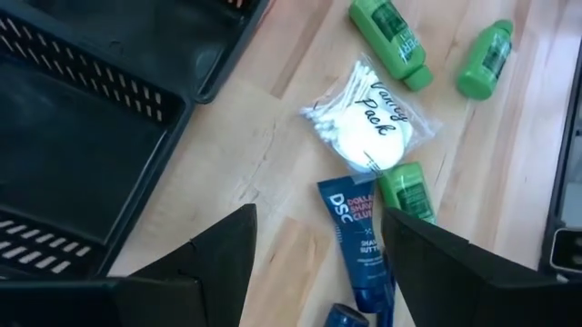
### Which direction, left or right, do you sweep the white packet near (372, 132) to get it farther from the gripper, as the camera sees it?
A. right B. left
A.

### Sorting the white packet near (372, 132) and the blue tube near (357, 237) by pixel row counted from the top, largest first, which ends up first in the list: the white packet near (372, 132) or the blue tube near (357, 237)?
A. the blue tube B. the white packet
A.

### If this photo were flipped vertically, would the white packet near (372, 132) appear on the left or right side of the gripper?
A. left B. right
B.

